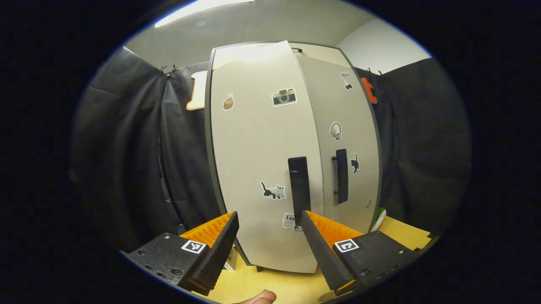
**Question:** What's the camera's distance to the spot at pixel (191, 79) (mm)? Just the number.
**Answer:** 573

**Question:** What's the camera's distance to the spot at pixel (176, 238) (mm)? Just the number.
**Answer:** 60

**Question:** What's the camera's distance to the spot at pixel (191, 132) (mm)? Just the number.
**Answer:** 607

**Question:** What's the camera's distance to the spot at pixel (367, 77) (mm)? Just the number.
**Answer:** 742

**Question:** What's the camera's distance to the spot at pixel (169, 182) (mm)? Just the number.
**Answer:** 545

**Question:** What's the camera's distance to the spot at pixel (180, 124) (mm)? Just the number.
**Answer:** 585

